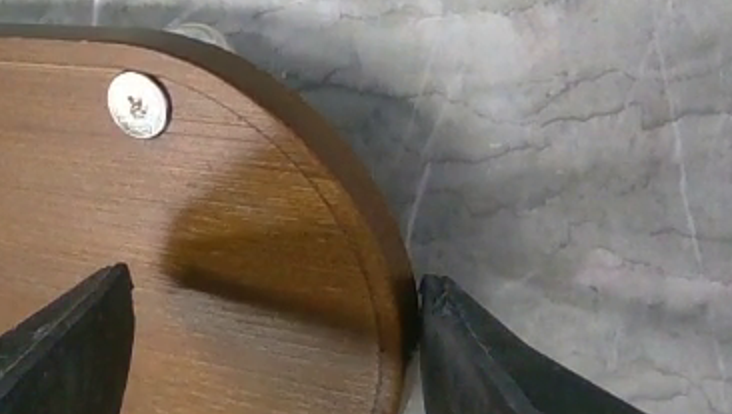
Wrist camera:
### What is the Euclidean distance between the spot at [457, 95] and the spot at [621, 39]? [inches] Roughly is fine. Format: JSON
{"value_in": 1}

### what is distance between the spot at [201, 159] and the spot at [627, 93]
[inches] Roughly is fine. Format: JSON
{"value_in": 3}

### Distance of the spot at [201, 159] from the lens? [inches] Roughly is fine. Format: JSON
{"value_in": 6}

